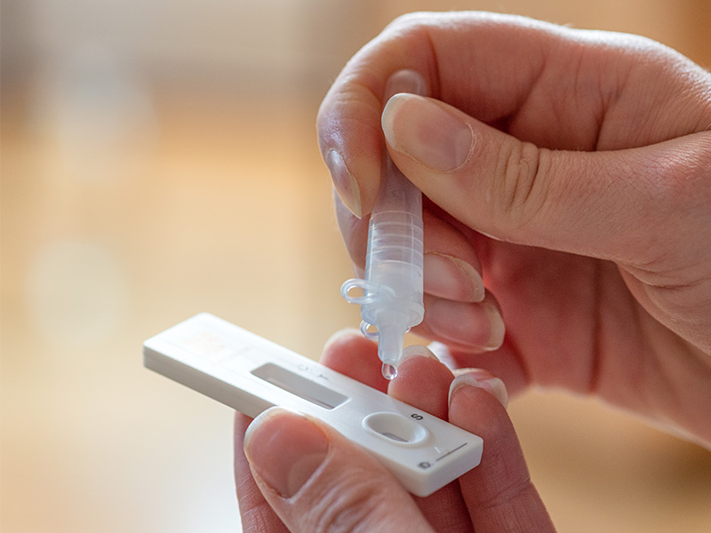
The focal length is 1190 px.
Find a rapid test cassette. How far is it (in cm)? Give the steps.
Position in the image: (314, 396)
Opposite edges: (156, 335), (474, 465)
Apparent span = sqrt((474 - 156)^2 + (465 - 335)^2) = 344 px
True span ≈ 6.6 cm
Distance = focal length * true span / apparent span = 1190 * 6.6 / 344 = 22.8 cm
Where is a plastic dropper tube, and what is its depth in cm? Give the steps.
Position in the image: (394, 254)
Opposite edges: (386, 377), (404, 70)
Apparent span = sqrt((404 - 386)^2 + (377 - 70)^2) = 308 px
True span ≈ 5.6 cm
Distance = focal length * true span / apparent span = 1190 * 5.6 / 308 = 21.6 cm
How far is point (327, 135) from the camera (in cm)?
24.5
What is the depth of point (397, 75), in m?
0.259
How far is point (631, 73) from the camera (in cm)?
25.1
